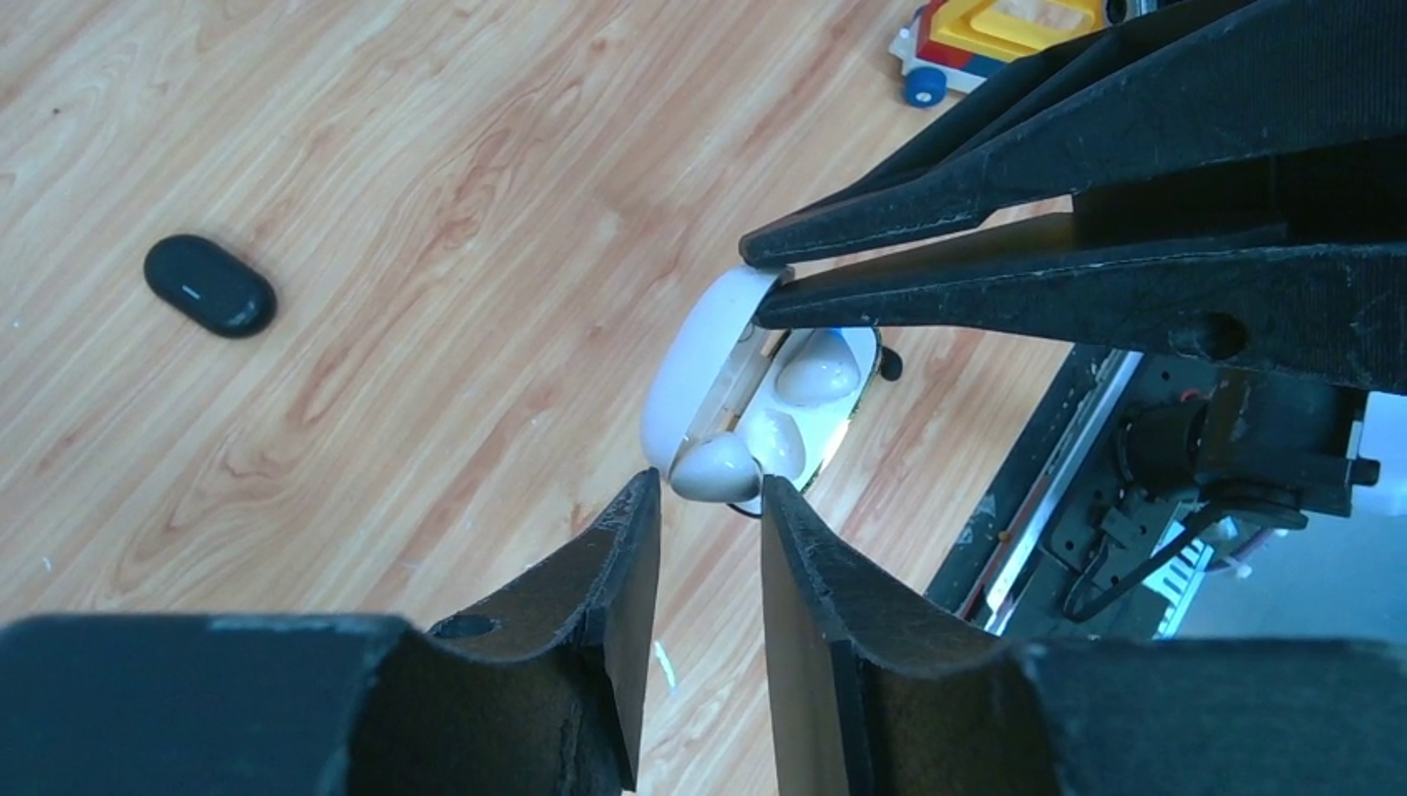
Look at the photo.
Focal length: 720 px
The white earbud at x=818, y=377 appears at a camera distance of 6.0 inches.
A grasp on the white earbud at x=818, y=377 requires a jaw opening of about 0.7 inches.
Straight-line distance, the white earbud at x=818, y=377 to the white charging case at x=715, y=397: 0.9 inches.
